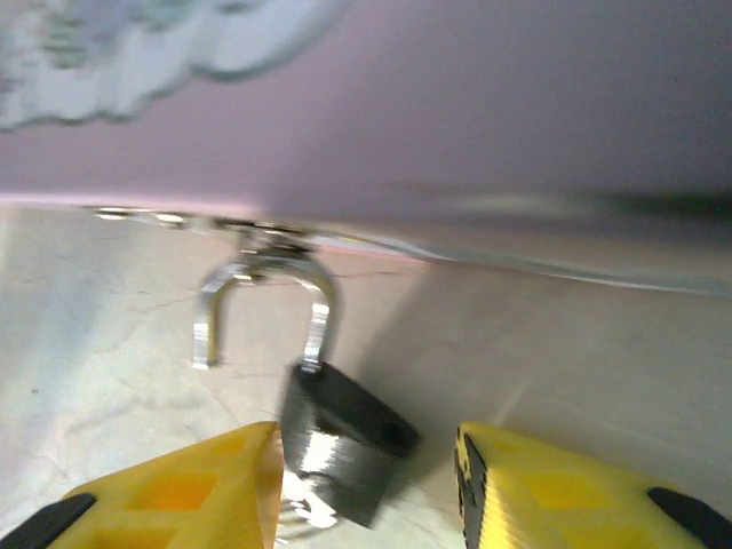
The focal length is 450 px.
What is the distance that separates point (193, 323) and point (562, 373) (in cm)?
12.1

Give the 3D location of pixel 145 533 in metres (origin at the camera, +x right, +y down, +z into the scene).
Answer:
(-0.028, 0.034, 0.059)

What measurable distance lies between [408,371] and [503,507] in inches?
1.86

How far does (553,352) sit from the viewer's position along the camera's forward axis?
8.9cm

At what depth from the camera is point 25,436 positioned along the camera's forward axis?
9.17 inches

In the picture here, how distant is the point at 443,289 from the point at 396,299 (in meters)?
0.013

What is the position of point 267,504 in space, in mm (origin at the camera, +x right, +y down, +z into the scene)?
(-17, 41, 80)

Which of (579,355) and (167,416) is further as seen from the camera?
(167,416)

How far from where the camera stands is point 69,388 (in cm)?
21.0

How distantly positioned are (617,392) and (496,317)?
0.086 ft

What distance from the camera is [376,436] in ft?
0.304

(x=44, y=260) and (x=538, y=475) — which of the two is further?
(x=44, y=260)

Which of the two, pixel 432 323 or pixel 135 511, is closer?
pixel 135 511

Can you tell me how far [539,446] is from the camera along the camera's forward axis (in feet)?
0.250

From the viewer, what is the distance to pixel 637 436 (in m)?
0.080

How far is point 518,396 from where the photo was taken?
0.303 ft

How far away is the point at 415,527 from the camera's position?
0.103 metres
